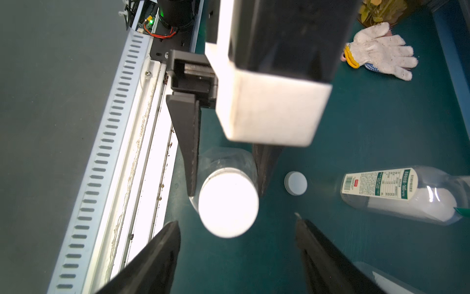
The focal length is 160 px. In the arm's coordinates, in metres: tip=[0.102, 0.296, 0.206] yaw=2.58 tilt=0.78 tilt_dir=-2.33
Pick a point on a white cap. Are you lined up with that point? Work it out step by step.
White cap: pixel (228, 206)
Going straight down, the gripper lands at: (233, 228)
Offset right in the image ~ -0.004 m
Offset up in the image ~ 0.013 m
Image right, in the arm's axes = (cos(yaw), sin(yaw)) = (cos(2.58), sin(2.58)) = (-0.846, 0.533)
Image up, in the arm's axes = (-sin(yaw), cos(yaw)) = (-0.533, -0.846)
Move = offset right * image right + offset up * image up = -0.004 * (-0.846, 0.533) + 0.013 * (-0.533, -0.846) = (-0.004, -0.013) m
New position = tip + move = (0.102, 0.296) + (-0.004, -0.013) = (0.098, 0.283) m
Length of the move = sqrt((-0.004)**2 + (-0.013)**2) = 0.014 m
Lined up (within 0.02 m)? 0.014 < 0.02, so yes
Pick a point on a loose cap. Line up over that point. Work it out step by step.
Loose cap: pixel (295, 183)
Going straight down, the gripper lands at: (233, 228)
Offset right in the image ~ 0.150 m
Offset up in the image ~ 0.038 m
Image right, in the arm's axes = (cos(yaw), sin(yaw)) = (cos(2.58), sin(2.58)) = (-0.846, 0.533)
Image up, in the arm's axes = (-sin(yaw), cos(yaw)) = (-0.533, -0.846)
Move = offset right * image right + offset up * image up = 0.150 * (-0.846, 0.533) + 0.038 * (-0.533, -0.846) = (-0.147, 0.048) m
New position = tip + move = (0.102, 0.296) + (-0.147, 0.048) = (-0.045, 0.344) m
Length of the move = sqrt((-0.147)**2 + 0.048**2) = 0.155 m
Already lined up (within 0.02 m)? 0.155 >= 0.02, so no
